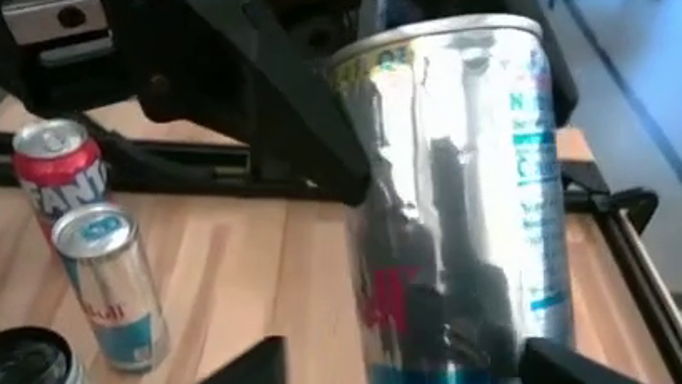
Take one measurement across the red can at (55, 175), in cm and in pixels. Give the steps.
Real span ≈ 6.6 cm
Opposite edges: (25, 190), (100, 154)
Span in pixels = sqrt((100 - 25)^2 + (190 - 154)^2) = 83 px
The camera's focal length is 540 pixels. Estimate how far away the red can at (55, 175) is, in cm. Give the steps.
Distance = focal length * real span / span in pixels = 540 * 6.6 / 83 = 42.9 cm
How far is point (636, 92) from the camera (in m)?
2.688
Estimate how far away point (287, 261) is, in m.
0.537
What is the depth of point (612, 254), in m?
0.579
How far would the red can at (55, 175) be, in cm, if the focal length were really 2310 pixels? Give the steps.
Distance = focal length * real span / span in pixels = 2310 * 6.6 / 83 = 183.7 cm
